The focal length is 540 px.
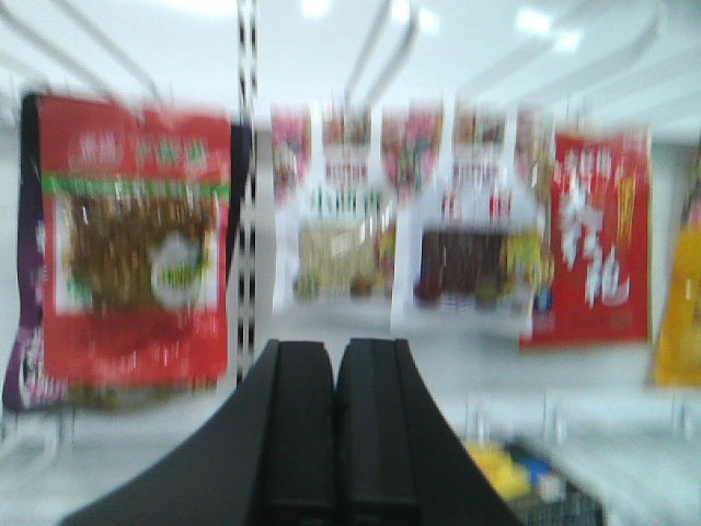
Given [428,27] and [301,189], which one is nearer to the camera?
[301,189]

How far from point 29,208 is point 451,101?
0.411m

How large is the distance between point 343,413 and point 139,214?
40.2cm

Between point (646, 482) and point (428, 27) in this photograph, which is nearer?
point (428, 27)

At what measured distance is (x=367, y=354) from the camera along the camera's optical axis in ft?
0.347

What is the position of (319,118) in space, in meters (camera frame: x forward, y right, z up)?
(0.506, -0.017, 0.113)

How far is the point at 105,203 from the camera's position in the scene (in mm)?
447

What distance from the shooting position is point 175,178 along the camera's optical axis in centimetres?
46.2

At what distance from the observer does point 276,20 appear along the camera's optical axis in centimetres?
54.8

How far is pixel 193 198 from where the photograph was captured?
46.5 cm

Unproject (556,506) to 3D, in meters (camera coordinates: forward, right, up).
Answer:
(0.248, 0.100, -0.122)

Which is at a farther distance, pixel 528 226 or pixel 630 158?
pixel 630 158

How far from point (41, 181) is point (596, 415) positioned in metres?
0.594

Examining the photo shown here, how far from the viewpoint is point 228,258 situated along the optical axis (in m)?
0.484

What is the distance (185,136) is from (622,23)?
18.98 inches

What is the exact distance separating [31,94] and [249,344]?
306 millimetres

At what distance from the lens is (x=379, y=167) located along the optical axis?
51.3 centimetres

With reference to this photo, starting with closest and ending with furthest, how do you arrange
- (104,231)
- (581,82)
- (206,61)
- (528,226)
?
1. (104,231)
2. (528,226)
3. (206,61)
4. (581,82)

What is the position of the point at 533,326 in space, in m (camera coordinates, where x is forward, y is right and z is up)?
(0.555, 0.201, -0.089)

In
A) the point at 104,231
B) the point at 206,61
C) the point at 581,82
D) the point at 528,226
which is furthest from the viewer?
the point at 581,82

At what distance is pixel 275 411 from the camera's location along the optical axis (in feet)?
0.300

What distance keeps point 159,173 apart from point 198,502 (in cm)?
42.5

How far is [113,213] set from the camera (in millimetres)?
449
